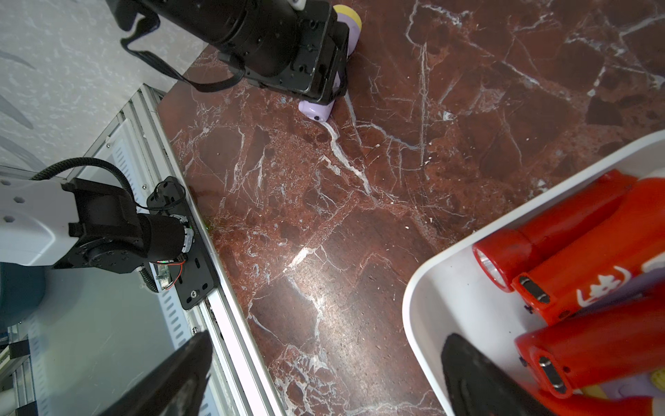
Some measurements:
Q: Distance from the point at (256,375) to the point at (161,119) (mm)?
A: 439 millimeters
Q: Check which of the point at (66,135) and the point at (256,375) is farther from the camera.
A: the point at (66,135)
Q: The point at (161,119) is how far from the camera (mm)?
A: 437 millimeters
Q: For my depth test, please say which of the point at (486,383) and the point at (233,252) is the farther object.
A: the point at (233,252)
Q: Need the farther of the point at (111,361) and the point at (334,242) from the camera.
A: the point at (111,361)
Q: I need the actual distance from the point at (334,242) to the point at (111,361), not the on-screen one. In mm, please.
A: 439 millimeters
Q: Work out how far the point at (233,252) is from the point at (66,135). In mm, please.
A: 456 millimeters
